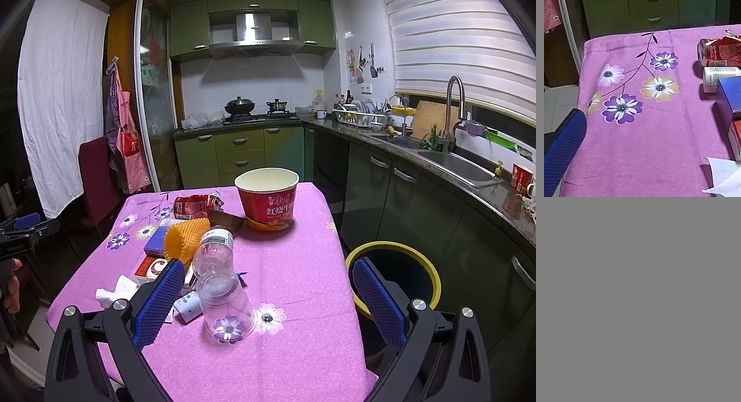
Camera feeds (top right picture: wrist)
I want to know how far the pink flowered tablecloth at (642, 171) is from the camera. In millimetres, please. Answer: Around 291 millimetres.
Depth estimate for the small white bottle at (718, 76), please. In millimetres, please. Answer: Around 350 millimetres.
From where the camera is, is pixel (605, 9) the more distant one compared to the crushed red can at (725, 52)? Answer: Yep.
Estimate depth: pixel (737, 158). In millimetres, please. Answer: Around 270 millimetres.
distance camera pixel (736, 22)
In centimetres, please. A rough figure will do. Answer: Around 161 centimetres.
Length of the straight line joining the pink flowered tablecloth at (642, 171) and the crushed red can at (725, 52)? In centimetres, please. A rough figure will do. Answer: Around 28 centimetres.
